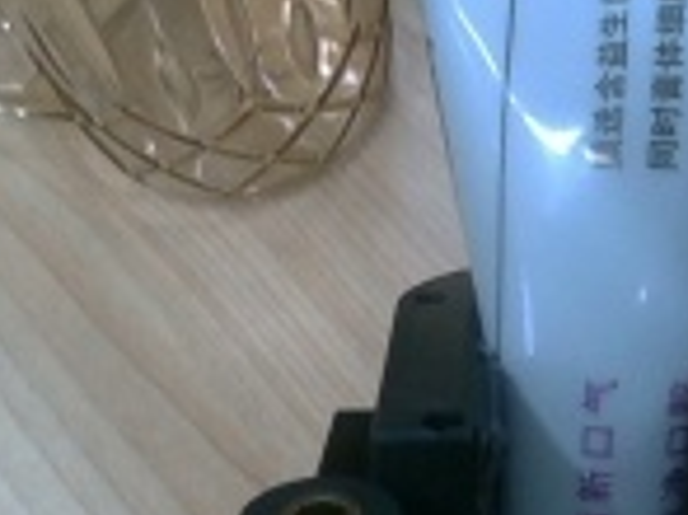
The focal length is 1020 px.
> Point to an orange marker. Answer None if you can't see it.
None
> From the camera, how far is the toothpaste tube at (587,222), in cm? Answer None if you can't see it.
Its depth is about 8.0 centimeters.
> Which is further off, the spot at (395,236) or the spot at (549,283)?
It would be the spot at (395,236).
> How far from the camera would you say the spot at (58,213) is, in cm?
Somewhere near 22.8 centimeters.
